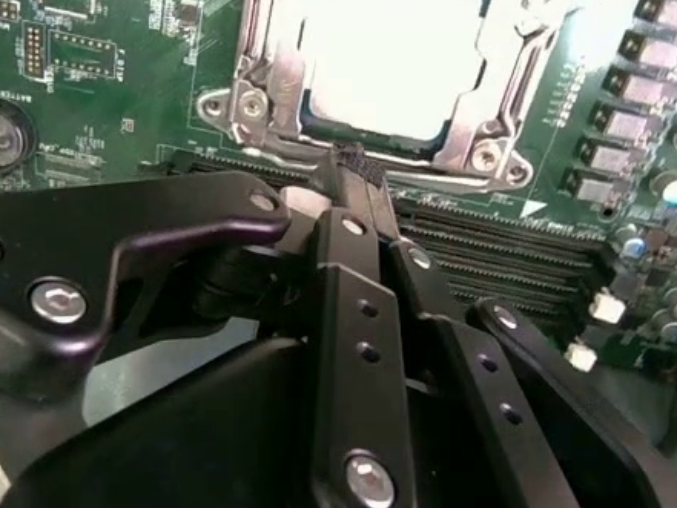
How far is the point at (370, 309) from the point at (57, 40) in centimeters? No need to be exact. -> 13 cm.
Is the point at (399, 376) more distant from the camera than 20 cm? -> No.
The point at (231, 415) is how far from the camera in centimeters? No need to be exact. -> 7 cm.
